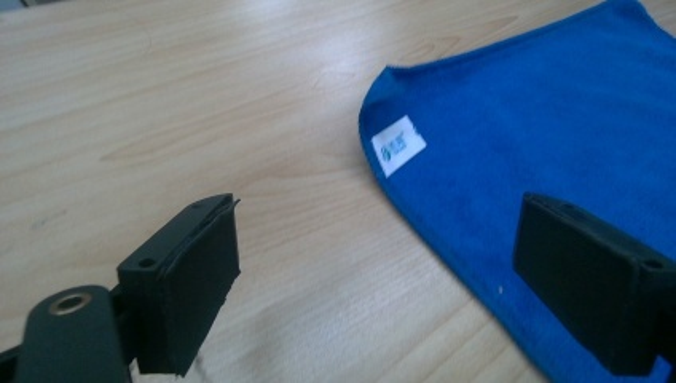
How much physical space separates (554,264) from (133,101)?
0.225 m

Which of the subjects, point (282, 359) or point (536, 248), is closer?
point (536, 248)

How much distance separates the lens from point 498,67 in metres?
0.244

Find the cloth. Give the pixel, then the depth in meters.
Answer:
(558, 136), 0.206 meters

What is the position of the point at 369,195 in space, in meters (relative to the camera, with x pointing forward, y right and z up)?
(0.174, 0.015, -0.002)

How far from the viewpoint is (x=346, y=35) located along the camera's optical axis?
26.0 cm

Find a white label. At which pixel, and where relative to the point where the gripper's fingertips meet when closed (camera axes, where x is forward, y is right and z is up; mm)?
(397, 146), offset (79, 23, 33)

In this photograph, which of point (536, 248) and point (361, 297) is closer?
point (536, 248)

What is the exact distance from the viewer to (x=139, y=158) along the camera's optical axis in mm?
180

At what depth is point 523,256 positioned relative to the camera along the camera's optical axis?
9.4cm

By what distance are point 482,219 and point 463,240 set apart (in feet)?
0.055

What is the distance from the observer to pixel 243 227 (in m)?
0.160

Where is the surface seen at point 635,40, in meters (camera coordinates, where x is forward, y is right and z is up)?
(0.275, 0.238, 0.121)

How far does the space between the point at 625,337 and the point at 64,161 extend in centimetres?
22.9

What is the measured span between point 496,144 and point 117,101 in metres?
0.225

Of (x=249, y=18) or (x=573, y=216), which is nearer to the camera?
(x=573, y=216)

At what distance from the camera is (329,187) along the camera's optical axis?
17.6 cm

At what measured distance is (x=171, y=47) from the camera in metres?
0.239

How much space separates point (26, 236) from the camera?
5.93 inches
